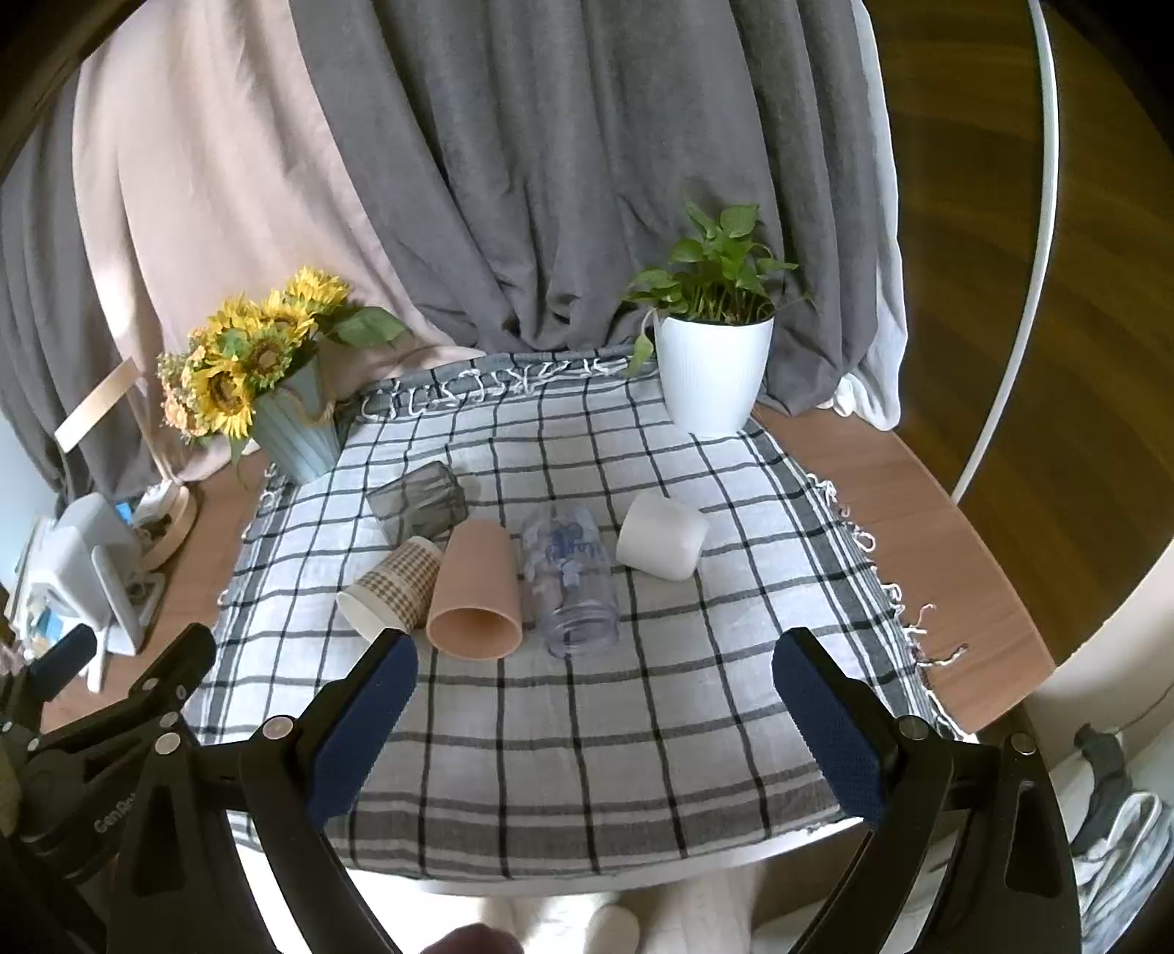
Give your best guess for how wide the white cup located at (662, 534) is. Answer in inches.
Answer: 2.7 inches
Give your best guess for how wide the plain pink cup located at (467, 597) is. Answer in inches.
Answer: 2.6 inches
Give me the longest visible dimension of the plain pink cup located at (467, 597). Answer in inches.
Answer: 4.7 inches
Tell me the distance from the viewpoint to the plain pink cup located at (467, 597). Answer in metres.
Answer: 0.314 metres
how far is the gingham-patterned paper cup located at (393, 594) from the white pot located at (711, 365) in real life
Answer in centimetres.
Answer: 38.6 centimetres
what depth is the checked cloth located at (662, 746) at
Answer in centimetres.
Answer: 28.9 centimetres
